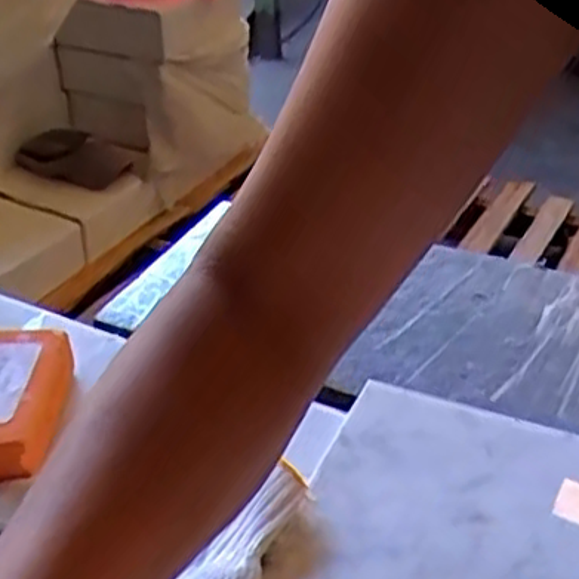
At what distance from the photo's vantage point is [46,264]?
1.596 m

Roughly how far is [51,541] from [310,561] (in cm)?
15.2

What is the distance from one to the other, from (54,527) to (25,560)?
0.040ft

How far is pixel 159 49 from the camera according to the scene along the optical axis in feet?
5.832

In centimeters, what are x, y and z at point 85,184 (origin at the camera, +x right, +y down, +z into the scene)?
(-38.8, -20.0, 167.9)

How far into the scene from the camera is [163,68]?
1703 millimetres

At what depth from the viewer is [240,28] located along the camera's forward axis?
1.896 m

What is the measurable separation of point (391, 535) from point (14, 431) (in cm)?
18.5

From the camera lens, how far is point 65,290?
1626 mm

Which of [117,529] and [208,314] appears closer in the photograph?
[117,529]

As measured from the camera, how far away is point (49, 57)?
5.730 ft

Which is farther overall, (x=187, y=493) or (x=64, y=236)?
(x=64, y=236)

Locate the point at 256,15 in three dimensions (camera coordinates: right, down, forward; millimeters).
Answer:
(-95, -794, 2590)

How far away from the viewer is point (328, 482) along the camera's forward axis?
418 mm

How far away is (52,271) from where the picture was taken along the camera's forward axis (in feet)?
5.275

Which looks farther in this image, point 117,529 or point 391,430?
point 391,430

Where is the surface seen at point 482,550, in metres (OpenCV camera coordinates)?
(0.081, 0.111, 0.386)

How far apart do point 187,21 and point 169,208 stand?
36.7 cm

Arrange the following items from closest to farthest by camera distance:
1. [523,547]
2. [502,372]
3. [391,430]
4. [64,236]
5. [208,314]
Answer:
[208,314] → [523,547] → [391,430] → [502,372] → [64,236]

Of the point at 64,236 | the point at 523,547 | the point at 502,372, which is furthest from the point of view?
the point at 64,236

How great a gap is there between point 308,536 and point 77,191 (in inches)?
53.96

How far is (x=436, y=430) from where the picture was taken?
456 mm

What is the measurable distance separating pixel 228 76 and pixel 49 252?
55.6cm
